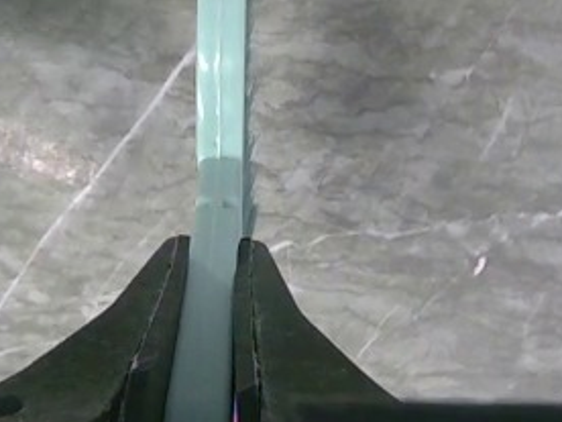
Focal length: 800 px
> Which is the closer of the two, the point near (222, 39) or point (404, 370)? Answer in a sentence.
It's the point near (222, 39).
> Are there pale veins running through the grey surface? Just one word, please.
Yes
> If I'm looking through this camera, how far away is point (477, 288)? Tell me briefly.
Maybe 36.0 cm.
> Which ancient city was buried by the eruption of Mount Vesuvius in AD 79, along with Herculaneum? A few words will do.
The Roman city of Pompeii
> What's the front-to-back distance from point (139, 325) to point (119, 35), relative to the camera? Answer in a sentence.
Point (119, 35) is 23.1 cm farther back.
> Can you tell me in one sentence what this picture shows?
A long, pale green strip lies between two dark gripper fingers, over a grey marble-patterned surface with white veins.
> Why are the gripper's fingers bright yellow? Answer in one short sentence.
The gripper's fingers are actually dark, close to black, not bright yellow.
